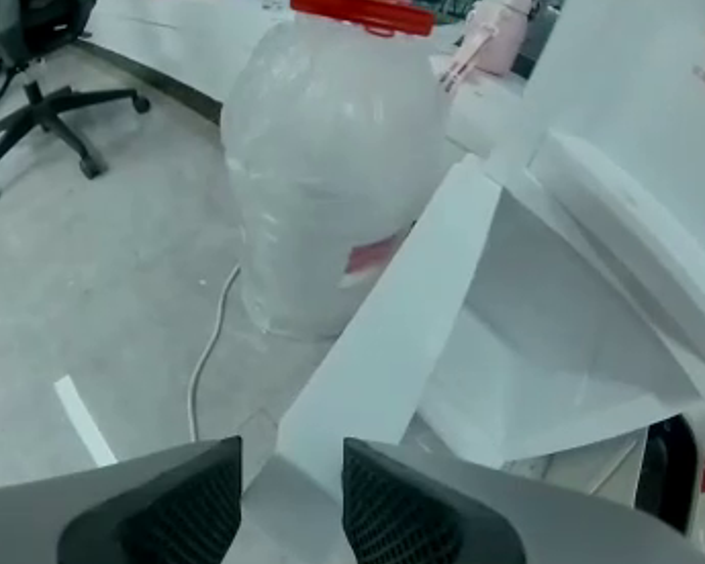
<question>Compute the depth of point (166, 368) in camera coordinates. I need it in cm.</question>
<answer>Approximately 45 cm.</answer>
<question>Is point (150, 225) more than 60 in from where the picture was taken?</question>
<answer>No.</answer>
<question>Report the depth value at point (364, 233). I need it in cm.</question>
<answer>The camera is 36 cm from point (364, 233).</answer>
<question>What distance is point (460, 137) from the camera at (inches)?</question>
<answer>Depth: 19 in.</answer>
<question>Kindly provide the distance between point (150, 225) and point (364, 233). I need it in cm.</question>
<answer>56 cm or so.</answer>
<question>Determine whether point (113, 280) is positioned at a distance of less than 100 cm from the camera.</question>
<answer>Yes.</answer>
